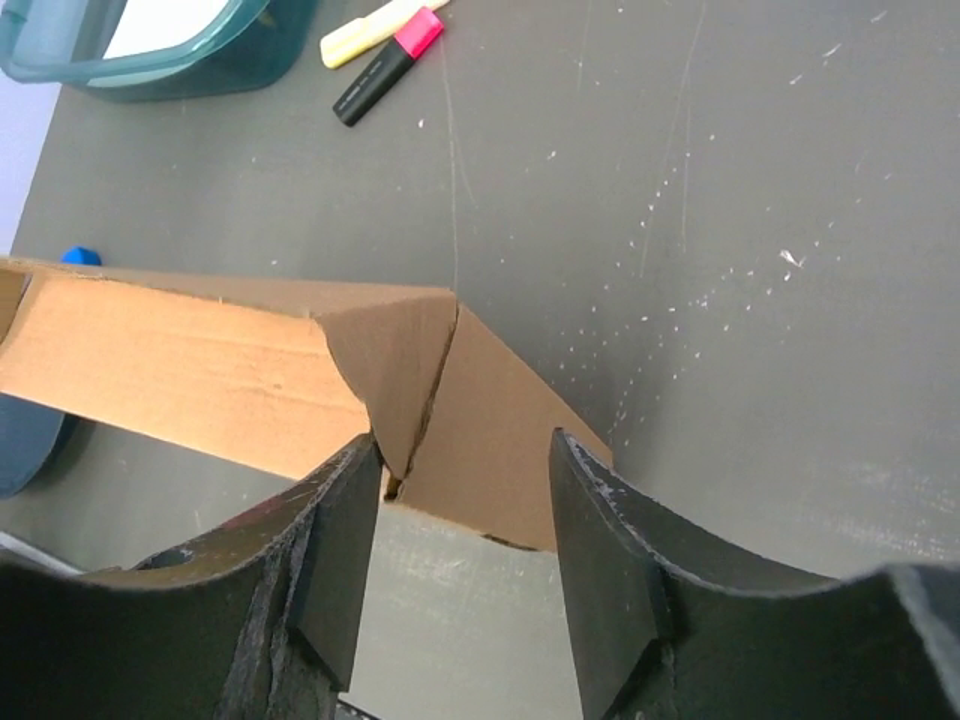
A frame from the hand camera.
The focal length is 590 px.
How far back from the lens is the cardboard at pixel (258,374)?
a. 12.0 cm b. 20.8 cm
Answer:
b. 20.8 cm
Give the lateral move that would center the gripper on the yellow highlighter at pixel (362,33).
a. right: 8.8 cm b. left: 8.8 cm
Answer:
b. left: 8.8 cm
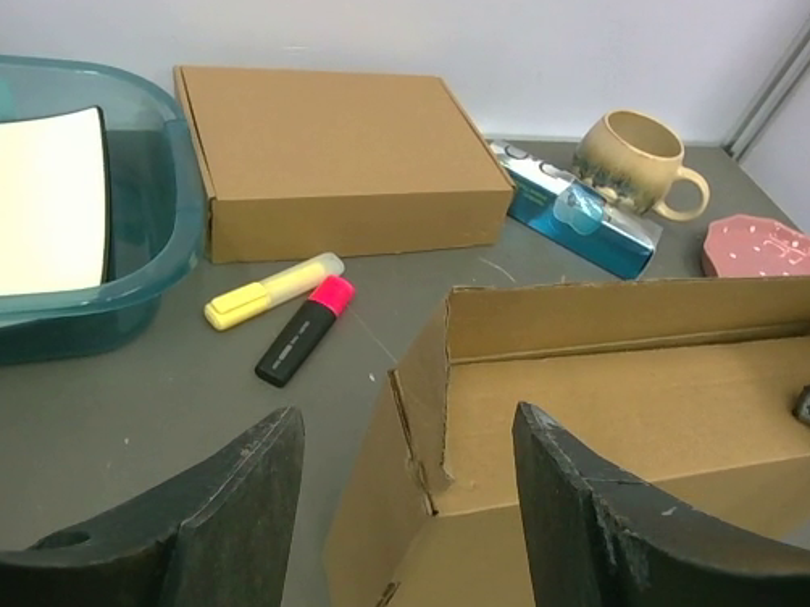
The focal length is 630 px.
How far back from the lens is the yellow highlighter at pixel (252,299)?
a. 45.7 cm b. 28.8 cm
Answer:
a. 45.7 cm
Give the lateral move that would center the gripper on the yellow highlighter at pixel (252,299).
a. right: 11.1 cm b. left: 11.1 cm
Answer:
b. left: 11.1 cm
